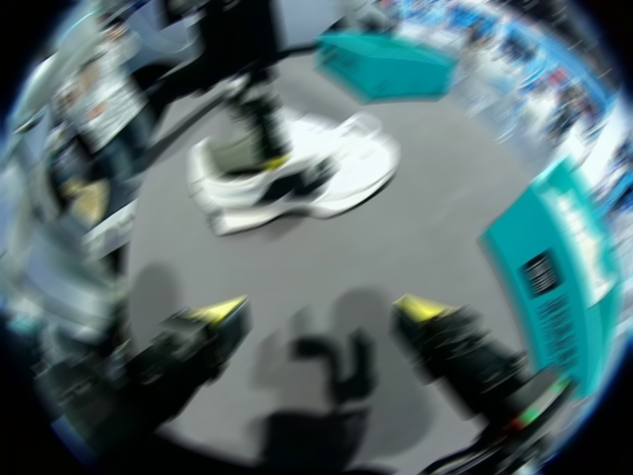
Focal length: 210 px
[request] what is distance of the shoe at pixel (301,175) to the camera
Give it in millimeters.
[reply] 239
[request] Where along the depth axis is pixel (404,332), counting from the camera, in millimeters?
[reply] 95
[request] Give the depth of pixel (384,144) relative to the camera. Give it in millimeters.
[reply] 280
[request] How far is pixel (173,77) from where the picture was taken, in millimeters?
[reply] 103
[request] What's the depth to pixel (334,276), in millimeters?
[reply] 251
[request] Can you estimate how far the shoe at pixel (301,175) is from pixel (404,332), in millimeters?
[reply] 197
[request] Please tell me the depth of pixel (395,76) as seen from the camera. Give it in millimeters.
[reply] 400
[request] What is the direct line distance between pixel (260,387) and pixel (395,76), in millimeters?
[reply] 658
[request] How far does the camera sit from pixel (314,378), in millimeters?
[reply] 191
